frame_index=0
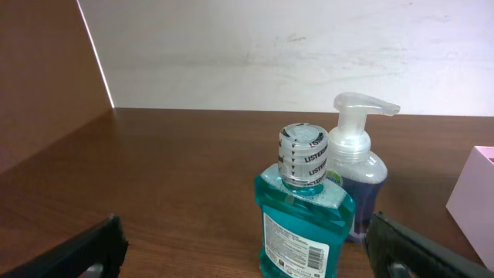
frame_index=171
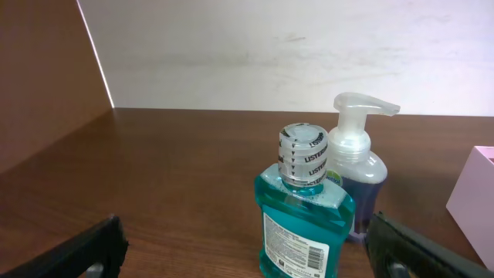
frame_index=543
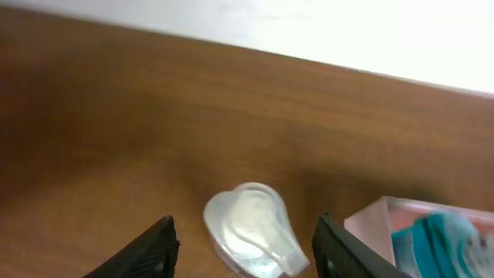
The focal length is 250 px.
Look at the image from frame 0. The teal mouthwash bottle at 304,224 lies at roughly 172 millimeters from the camera.
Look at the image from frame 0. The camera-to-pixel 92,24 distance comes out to 615 millimeters.
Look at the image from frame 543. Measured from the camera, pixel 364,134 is 399 millimeters away.
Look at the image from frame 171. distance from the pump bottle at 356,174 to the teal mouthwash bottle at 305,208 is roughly 97 millimeters
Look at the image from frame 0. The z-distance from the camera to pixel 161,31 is 590 millimeters.
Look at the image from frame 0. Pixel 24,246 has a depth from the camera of 309 millimeters.
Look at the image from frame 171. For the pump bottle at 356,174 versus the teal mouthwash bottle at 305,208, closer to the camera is the teal mouthwash bottle.
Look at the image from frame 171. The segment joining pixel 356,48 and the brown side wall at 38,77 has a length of 665 millimeters.
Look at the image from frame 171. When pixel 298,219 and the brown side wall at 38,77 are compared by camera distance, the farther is the brown side wall at 38,77.
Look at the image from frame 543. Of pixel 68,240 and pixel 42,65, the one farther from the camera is pixel 42,65.
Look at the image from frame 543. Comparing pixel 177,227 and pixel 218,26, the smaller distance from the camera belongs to pixel 177,227.
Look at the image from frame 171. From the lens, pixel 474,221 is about 268 millimeters away.
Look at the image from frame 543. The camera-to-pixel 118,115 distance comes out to 370 millimeters.
